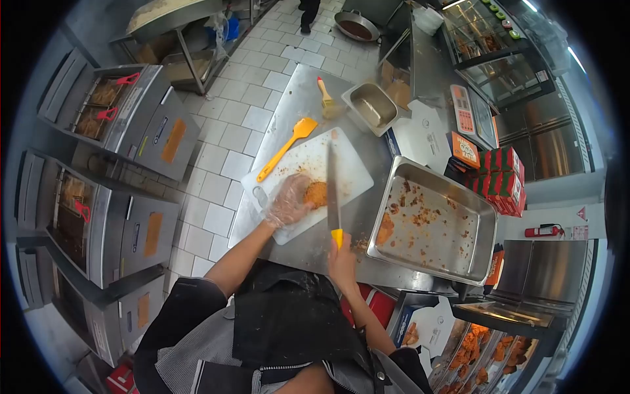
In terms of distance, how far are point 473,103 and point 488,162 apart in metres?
0.350

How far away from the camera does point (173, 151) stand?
34.71 inches

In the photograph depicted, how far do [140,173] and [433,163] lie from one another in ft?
5.806

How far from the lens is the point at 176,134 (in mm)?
856

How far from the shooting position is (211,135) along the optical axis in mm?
1253

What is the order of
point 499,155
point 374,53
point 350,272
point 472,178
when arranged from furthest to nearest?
point 374,53 → point 472,178 → point 499,155 → point 350,272

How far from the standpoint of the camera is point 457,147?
0.599 meters

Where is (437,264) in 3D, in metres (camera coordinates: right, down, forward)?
(0.462, 0.222, 0.612)

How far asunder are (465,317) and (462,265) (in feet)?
0.690

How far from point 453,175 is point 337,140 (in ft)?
2.052

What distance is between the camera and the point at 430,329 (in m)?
0.570

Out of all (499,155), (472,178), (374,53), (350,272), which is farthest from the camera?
(374,53)

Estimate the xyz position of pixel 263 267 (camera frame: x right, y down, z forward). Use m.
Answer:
(-0.138, 0.184, 0.555)

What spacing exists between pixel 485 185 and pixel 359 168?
1.770 ft

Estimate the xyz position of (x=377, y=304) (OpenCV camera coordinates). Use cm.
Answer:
(34.2, 52.1, 91.1)

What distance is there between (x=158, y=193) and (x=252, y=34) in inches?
61.46

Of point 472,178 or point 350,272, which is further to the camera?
point 472,178

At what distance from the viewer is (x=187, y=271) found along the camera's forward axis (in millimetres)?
1145

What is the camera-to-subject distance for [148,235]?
2.440 feet

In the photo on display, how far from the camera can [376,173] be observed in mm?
668

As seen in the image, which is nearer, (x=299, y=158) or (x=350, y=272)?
(x=350, y=272)

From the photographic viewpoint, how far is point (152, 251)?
776 mm

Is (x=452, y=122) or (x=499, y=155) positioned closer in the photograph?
(x=499, y=155)
